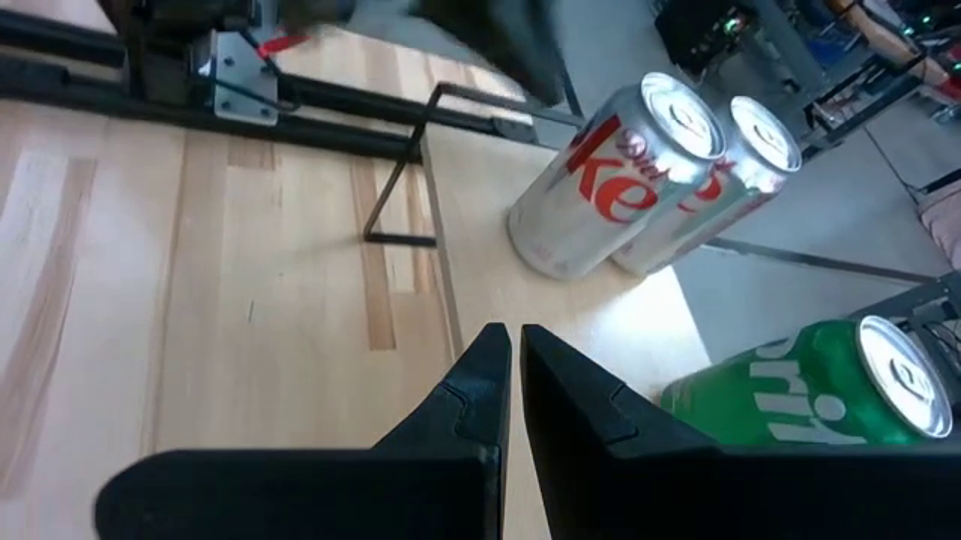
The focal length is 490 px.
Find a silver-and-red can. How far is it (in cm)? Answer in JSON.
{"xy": [632, 165], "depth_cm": 23.9}
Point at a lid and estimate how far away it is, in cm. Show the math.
Position in the image: (682, 114)
Opposite edges: (644, 77), (720, 153)
Span in pixels = √((720 − 644)² + (153 − 77)²) = 107 px
Physical span ≈ 5.4 cm
Depth = focal length × physical span / span in pixels = 490 × 5.4 / 107 = 24.7 cm
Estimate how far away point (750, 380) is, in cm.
24.0
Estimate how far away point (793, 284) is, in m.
2.381
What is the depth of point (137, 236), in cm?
35.3
